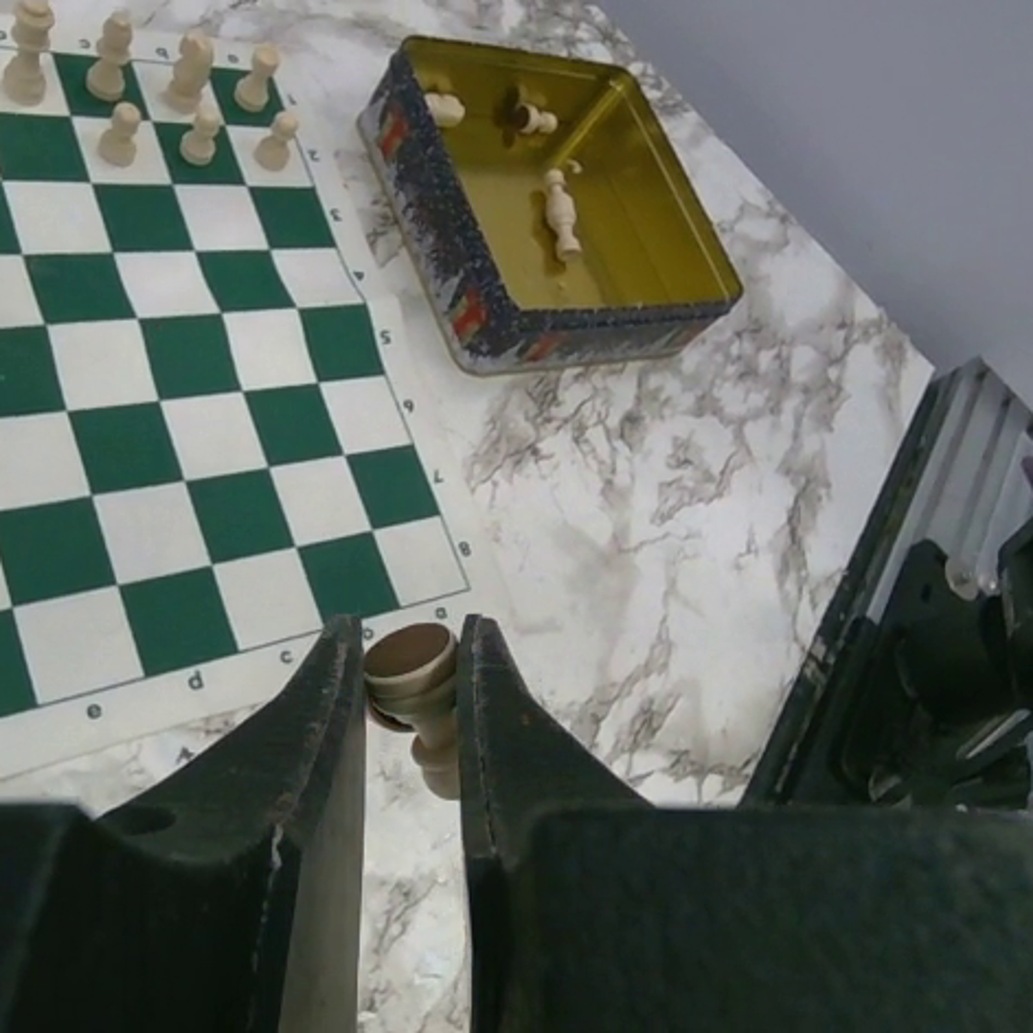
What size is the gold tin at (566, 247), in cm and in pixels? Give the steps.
Physical span: about 18.9 cm
Edge pixels: (483, 46), (613, 360)
Span in the image = sqrt((613 - 483)^2 + (360 - 46)^2) = 340 px
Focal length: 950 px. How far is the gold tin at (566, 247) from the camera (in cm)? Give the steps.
Distance from the camera = focal length * physical span / span in the image = 950 * 18.9 / 340 = 52.8 cm
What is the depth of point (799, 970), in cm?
3.0
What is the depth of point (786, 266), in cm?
67.4
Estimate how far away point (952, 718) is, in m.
0.516
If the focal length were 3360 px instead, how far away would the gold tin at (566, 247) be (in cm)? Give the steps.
Distance from the camera = focal length * physical span / span in the image = 3360 * 18.9 / 340 = 186.8 cm
